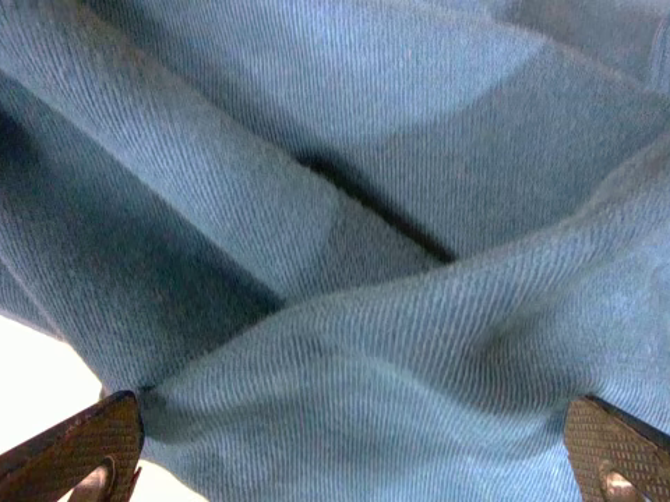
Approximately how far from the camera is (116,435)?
8.7 centimetres

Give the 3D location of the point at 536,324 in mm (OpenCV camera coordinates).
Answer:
(44, 16, 95)

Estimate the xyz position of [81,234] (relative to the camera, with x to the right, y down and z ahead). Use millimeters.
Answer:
(-58, -4, 107)

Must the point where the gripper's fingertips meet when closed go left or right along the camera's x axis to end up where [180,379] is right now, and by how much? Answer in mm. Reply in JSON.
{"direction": "left", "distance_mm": 39}

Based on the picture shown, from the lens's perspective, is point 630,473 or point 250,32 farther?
point 250,32

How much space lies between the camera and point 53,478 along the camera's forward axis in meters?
0.070

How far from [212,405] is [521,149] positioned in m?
0.094

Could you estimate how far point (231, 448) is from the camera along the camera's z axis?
0.340 ft

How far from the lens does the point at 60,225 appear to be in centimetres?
10.7

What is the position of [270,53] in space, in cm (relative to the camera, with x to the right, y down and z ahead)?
(-1.6, -4.8, 11.1)

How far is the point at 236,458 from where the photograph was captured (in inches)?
4.08

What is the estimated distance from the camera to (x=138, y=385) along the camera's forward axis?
104 millimetres

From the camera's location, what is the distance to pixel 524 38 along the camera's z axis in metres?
0.106

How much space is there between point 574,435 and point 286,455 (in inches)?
2.46

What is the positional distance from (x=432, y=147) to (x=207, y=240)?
60mm

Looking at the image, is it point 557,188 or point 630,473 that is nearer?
point 630,473

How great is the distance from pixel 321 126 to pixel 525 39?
54 mm

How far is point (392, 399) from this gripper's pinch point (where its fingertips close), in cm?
0.8

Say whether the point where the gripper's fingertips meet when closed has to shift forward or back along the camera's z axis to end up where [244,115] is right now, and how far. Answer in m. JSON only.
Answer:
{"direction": "forward", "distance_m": 0.019}

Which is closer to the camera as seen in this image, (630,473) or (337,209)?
(630,473)

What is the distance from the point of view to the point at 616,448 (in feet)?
0.246

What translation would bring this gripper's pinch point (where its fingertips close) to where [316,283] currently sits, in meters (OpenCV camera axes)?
(-0.010, -0.027, 0.009)

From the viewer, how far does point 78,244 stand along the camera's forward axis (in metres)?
0.106

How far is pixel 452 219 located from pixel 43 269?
0.310 ft

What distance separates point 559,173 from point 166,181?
0.091 metres
